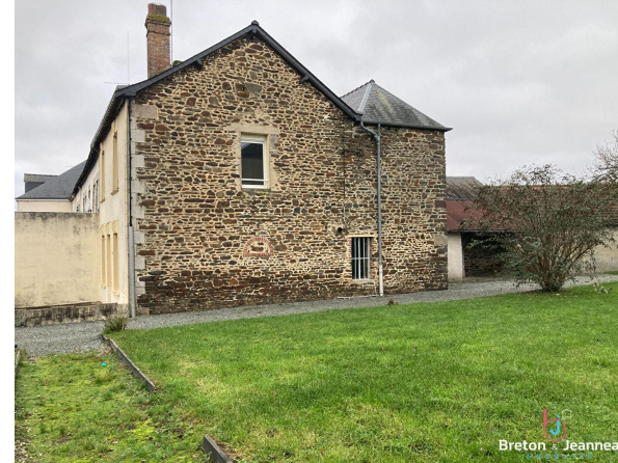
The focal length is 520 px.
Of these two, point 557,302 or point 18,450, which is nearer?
point 18,450

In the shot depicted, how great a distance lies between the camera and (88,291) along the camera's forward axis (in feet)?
57.0

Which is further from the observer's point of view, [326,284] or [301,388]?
[326,284]

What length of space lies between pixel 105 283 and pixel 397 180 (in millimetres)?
9705

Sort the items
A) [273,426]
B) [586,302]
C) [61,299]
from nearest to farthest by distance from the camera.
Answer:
[273,426], [586,302], [61,299]

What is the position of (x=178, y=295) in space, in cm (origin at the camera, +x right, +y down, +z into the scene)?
(-329, 161, 1319)

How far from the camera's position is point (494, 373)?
17.9ft

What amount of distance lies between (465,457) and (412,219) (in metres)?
13.1

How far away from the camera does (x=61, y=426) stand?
5035 mm

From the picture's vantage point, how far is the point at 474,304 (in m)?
12.0

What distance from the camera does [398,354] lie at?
6.68m

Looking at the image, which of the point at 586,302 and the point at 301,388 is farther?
the point at 586,302

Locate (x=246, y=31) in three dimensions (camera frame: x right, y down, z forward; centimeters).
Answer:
(-168, -538, 1405)

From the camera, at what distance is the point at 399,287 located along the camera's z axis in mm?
16055

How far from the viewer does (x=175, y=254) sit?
1318 cm

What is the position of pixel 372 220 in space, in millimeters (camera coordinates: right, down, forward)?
(1920, -331, 15696)

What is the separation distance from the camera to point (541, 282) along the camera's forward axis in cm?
1397

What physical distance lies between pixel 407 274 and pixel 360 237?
2.01 meters

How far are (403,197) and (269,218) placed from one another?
4488 millimetres

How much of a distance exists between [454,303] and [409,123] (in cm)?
642

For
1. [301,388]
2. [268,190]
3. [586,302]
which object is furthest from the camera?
[268,190]

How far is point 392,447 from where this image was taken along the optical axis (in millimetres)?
3743

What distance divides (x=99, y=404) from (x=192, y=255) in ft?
25.5
